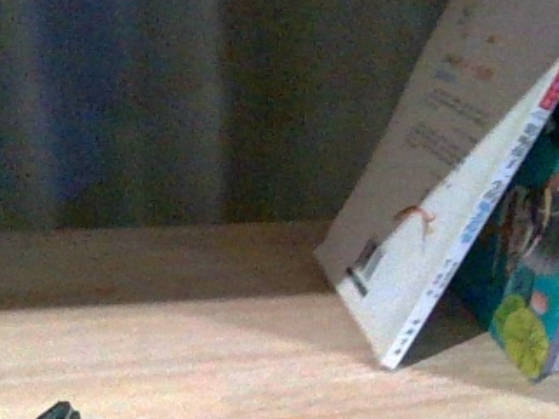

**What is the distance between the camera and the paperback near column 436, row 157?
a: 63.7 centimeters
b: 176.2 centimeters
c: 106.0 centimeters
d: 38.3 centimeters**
d

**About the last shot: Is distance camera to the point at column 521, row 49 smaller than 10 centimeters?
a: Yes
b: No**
b

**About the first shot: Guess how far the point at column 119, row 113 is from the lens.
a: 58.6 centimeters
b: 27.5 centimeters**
a

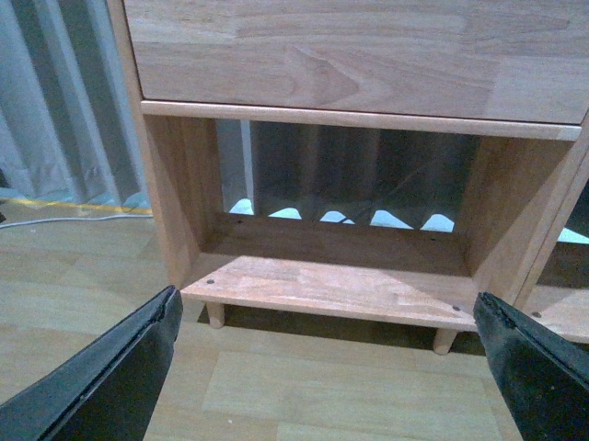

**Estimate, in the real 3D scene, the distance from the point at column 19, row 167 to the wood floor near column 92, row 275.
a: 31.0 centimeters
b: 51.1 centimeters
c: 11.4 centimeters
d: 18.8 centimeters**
b

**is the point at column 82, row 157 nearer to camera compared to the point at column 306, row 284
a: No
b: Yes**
a

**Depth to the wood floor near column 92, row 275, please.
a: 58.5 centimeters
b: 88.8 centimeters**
b

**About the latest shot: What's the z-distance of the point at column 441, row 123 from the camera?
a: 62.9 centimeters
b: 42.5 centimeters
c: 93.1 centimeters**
b

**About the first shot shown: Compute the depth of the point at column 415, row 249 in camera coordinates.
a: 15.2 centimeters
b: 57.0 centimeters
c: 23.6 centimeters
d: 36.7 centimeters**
d

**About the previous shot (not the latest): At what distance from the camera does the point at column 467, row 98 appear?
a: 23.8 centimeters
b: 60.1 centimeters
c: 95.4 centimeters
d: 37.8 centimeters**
d

